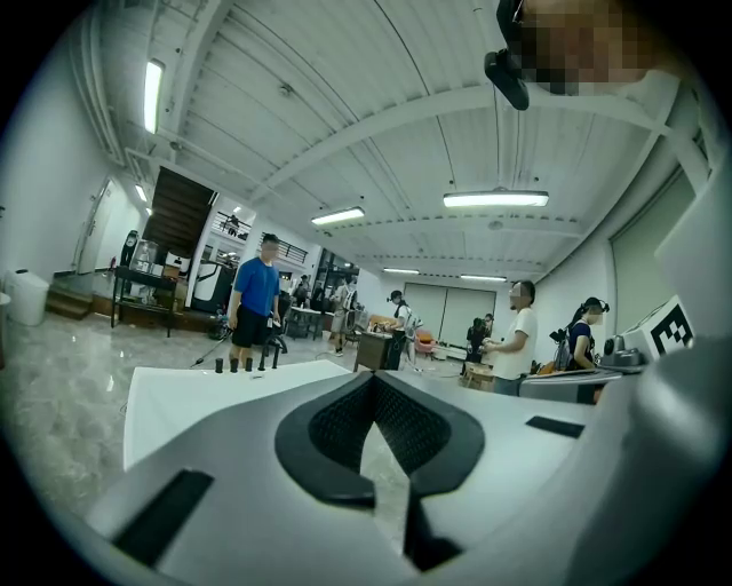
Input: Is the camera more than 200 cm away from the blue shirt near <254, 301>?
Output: No.
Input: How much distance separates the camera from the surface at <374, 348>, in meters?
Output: About 2.646 m.
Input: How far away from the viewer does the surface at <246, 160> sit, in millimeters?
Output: About 1866 mm.
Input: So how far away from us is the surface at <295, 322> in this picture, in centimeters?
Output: About 403.6 cm.
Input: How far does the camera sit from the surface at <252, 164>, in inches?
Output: About 76.6 in.
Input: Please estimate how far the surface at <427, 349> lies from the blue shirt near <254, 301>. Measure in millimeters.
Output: About 4680 mm.
